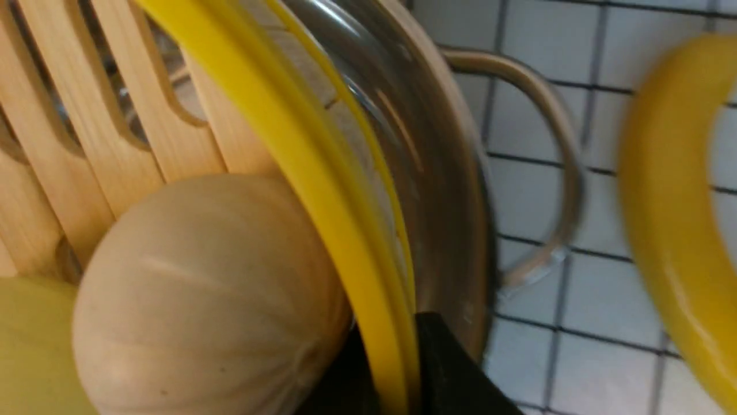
please estimate depth for the point at x=612, y=29
a: 0.49 m
b: 0.12 m
c: 0.24 m
d: 0.06 m
Answer:
c: 0.24 m
Depth of the point at x=597, y=143 from the viewer?
a: 0.42 m
b: 0.08 m
c: 0.14 m
d: 0.25 m
Answer:
d: 0.25 m
Can you tell me whether the point at x=608, y=195 or the point at x=696, y=225 is closer to the camera?
a: the point at x=696, y=225
b: the point at x=608, y=195
Answer:
a: the point at x=696, y=225
Which one is farther, camera-wise: the point at x=675, y=33 or the point at x=263, y=352?
a: the point at x=263, y=352
b: the point at x=675, y=33
Answer:
b: the point at x=675, y=33
what is distance between the point at x=597, y=143 and the point at x=263, y=352
a: 0.11 m
b: 0.05 m
c: 0.21 m
d: 0.03 m
Answer:
c: 0.21 m
Is distance camera to the point at x=683, y=92 smaller than 0.4 m?
a: Yes
b: No
Answer:
a: Yes
